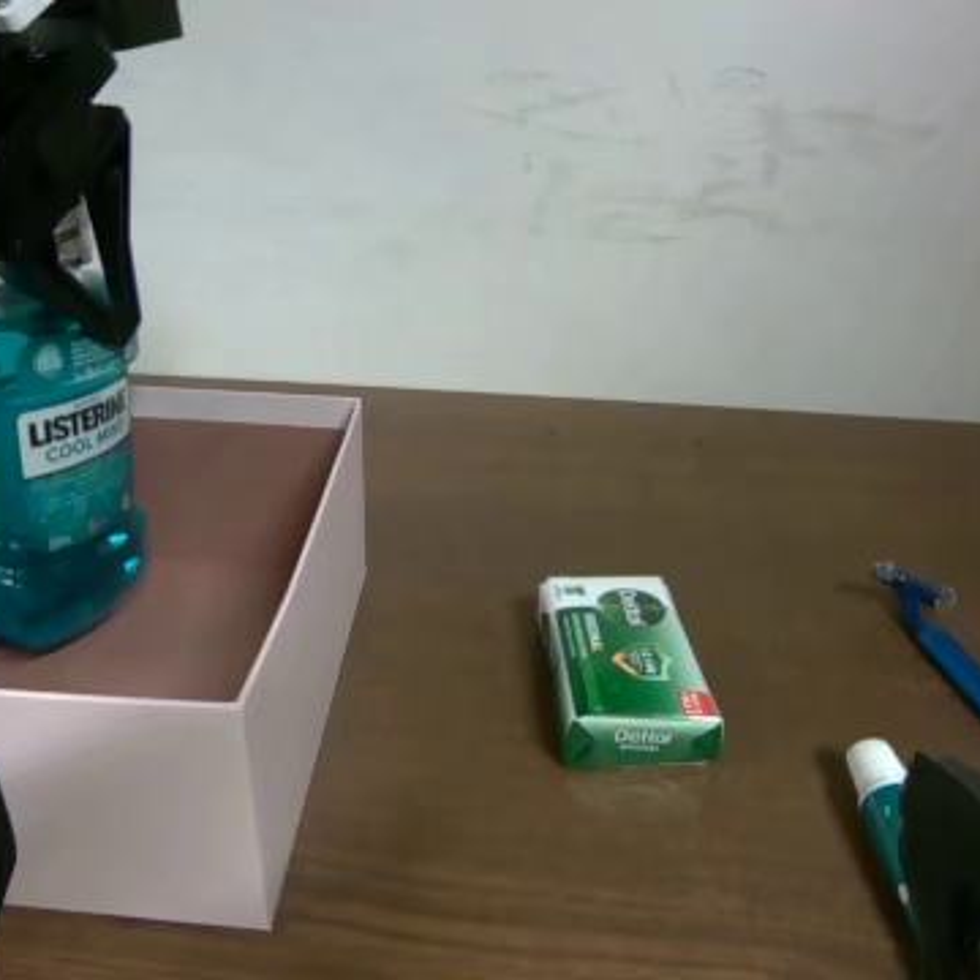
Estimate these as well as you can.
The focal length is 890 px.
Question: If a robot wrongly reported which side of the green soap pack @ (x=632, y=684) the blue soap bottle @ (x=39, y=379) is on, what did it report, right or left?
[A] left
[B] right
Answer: [B]

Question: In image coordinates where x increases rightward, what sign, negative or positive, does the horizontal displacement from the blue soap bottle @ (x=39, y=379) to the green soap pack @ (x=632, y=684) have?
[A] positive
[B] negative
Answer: [A]

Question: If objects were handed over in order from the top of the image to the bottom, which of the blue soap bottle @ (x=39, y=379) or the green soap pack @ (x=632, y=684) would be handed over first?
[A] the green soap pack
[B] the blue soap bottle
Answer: [B]

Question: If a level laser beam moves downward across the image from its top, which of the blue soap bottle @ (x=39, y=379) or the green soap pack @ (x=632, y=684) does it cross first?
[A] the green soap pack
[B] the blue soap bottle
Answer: [B]

